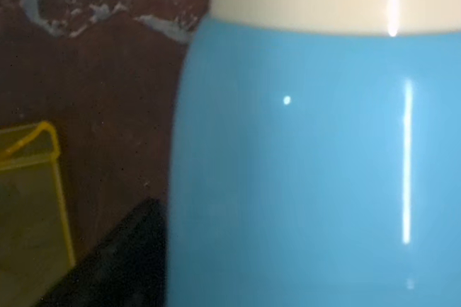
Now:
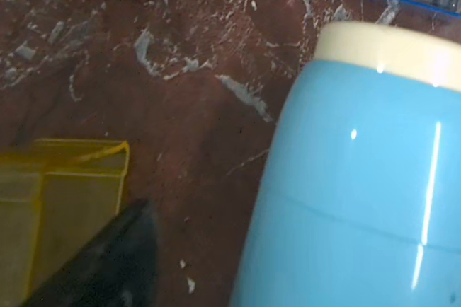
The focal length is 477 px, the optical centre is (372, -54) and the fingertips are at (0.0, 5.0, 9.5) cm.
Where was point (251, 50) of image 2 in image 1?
out of view
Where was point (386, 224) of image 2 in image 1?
[352, 270]
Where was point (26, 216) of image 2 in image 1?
out of view
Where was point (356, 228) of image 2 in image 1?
[306, 288]
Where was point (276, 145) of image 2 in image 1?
[174, 170]
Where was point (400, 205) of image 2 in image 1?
[367, 234]
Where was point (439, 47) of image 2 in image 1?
out of view
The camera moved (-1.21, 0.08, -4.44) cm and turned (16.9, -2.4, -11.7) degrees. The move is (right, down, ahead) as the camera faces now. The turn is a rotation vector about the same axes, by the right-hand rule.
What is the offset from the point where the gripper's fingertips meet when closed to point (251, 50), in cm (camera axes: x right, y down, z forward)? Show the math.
In image 1: out of view, so can't triangulate
Depth ≈ 18.0 cm
Right of the camera ≈ -4.6 cm
Down from the camera ≈ 3.7 cm
From the fingertips = (right, down, depth) − fingertips = (-4.6, 3.7, 18.0) − (0.0, 5.0, 9.5) = (-4.6, -1.3, 8.5) cm
Is that point where the fingertips would close? no
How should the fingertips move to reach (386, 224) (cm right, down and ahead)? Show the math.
In image 1: (352, 270)
Lens distortion: small
Corrected for the turn = (352, 270) rotated by (-16.9, 2.4, 11.7) degrees = (266, 519)
Shift in y = 519 − 224 = 295 px
Pixels from centre = 519 − (-54) = 573 px
Depth = (focal length × move down − pixels from centre × move ahead) / shift = (477 × 0.08 − 573 × (-4.44)) / 295 = (38.16 − (-2544.12)) / 295 = 2582.28 / 295 = 8.8 cm
Right of the camera ≈ 0.3 cm
Down from the camera ≈ 4.8 cm
From the fingertips = (right, down, depth) − fingertips = (0.3, 4.8, 8.8) − (0.0, 5.0, 9.5) = (0.3, -0.2, -0.7) cm
Is that point where the fingertips would close? yes
